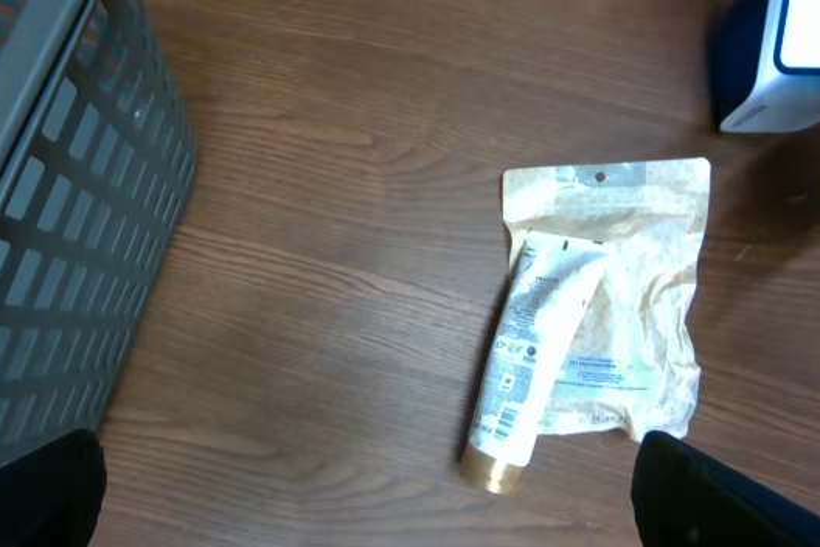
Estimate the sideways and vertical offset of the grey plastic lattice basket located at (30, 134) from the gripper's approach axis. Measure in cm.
12.6 centimeters to the left, 3.9 centimeters up
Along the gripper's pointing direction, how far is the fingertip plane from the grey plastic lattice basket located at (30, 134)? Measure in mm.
124 millimeters
